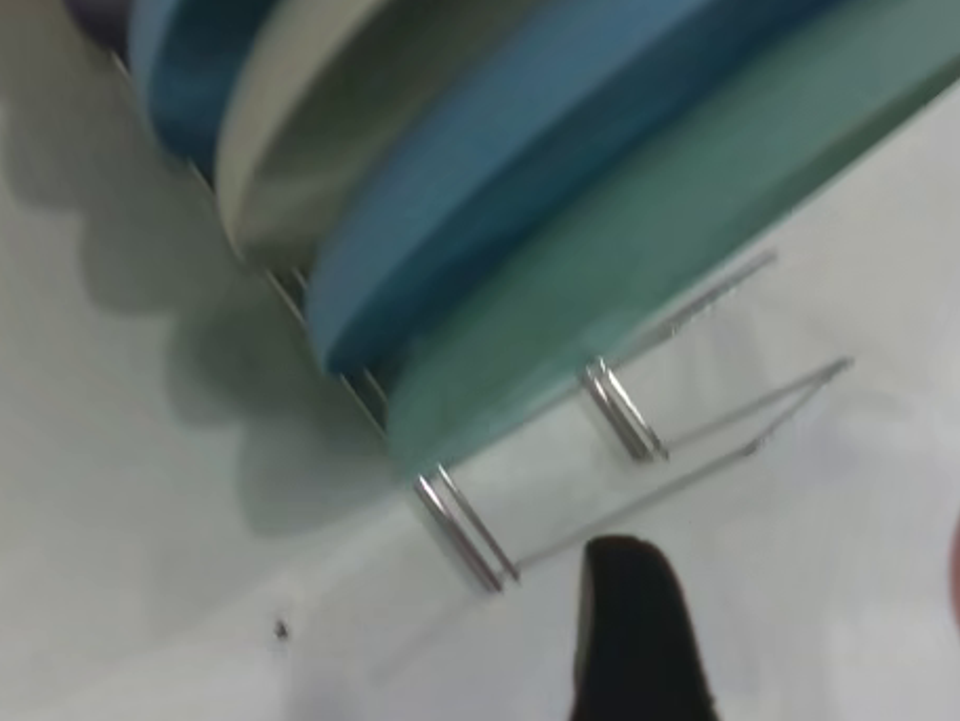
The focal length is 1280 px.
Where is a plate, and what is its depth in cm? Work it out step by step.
Pixel: (839, 85)
Opposite edges: (652, 142), (737, 249)
Size in pixels = sqrt((737 - 652)^2 + (249 - 142)^2) = 137 px
Physical size: about 2.7 cm
Depth = focal length * physical size / size in pixels = 1280 * 2.7 / 137 = 25.2 cm
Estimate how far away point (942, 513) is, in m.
0.52
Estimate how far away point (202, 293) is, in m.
0.38
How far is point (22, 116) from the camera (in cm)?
37.2
